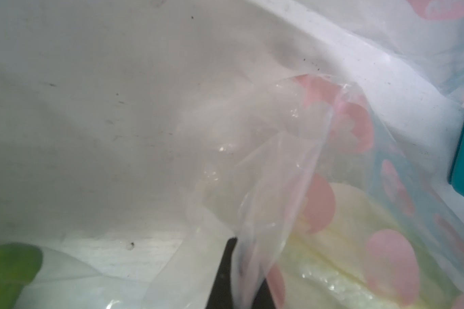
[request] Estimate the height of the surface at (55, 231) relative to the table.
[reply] 0.0 in.
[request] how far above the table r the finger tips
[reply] 1.3 in.
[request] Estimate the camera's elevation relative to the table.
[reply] 4.3 in.
